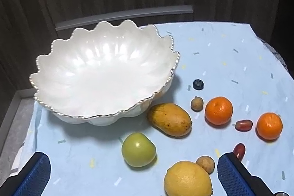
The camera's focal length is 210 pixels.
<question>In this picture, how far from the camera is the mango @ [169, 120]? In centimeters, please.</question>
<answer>31.2 centimeters</answer>
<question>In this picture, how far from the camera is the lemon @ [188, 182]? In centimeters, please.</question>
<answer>22.1 centimeters</answer>
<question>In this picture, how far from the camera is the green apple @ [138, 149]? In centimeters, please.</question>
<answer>27.2 centimeters</answer>
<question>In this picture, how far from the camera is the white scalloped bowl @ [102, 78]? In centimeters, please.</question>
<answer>43.5 centimeters</answer>
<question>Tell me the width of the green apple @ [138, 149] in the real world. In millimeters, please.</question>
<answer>50 millimeters</answer>
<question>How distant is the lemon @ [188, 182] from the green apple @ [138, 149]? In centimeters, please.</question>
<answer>8.1 centimeters</answer>
